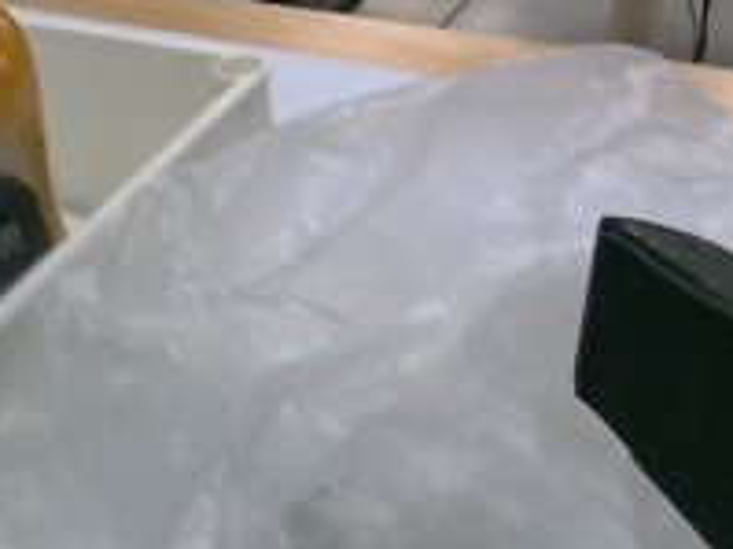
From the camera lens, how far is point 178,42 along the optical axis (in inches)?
10.74

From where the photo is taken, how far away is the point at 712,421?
87mm

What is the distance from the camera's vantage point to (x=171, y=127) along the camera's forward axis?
28.9cm

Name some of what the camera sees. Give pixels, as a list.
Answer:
- bag (410, 348)

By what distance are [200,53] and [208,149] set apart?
54 millimetres

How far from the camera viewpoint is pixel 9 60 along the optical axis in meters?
0.168

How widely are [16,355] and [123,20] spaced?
40.3cm

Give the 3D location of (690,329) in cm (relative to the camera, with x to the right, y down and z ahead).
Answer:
(3.3, 0.6, 8.9)

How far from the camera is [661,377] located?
0.308 ft

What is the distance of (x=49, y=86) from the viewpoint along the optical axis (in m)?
0.301

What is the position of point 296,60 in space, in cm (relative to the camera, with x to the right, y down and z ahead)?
(-4.0, -11.9, 44.2)

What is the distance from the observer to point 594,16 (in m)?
2.031

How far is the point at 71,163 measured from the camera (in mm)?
318
